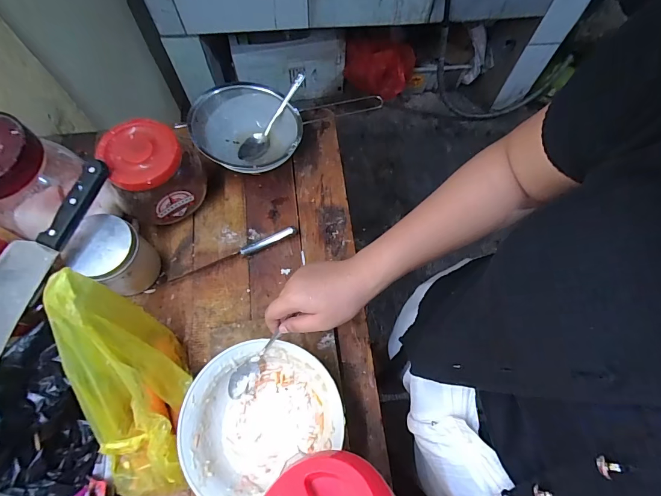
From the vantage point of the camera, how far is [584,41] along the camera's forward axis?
1.41 m

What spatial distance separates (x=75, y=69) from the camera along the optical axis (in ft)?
3.55

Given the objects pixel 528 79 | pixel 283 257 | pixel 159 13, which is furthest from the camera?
pixel 528 79

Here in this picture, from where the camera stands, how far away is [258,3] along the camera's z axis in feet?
3.50

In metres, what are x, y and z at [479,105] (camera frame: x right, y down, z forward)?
(0.673, -0.643, 1.630)

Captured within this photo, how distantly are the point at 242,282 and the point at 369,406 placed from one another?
25.8cm

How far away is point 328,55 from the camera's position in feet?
4.68

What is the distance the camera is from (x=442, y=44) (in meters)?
1.36

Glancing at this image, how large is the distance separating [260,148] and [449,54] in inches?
50.00

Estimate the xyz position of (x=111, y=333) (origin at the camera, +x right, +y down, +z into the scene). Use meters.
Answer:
(-0.236, 0.092, 0.390)

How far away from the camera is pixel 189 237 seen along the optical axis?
584 mm

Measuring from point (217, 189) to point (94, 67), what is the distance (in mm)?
864

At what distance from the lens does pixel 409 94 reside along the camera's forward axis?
1650 millimetres

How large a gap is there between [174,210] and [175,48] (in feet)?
2.97

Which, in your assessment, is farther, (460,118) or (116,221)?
(460,118)

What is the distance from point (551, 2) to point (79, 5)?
1.44m

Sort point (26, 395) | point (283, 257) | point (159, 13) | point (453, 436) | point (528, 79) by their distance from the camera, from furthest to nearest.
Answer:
point (528, 79) > point (159, 13) > point (283, 257) > point (26, 395) > point (453, 436)

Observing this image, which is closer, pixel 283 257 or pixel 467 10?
pixel 283 257

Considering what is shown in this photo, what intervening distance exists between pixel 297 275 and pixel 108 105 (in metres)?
1.16

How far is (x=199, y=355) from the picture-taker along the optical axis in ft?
1.71

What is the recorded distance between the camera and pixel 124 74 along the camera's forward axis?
116.2cm

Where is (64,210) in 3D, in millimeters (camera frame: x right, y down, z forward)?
(-316, -44, 430)
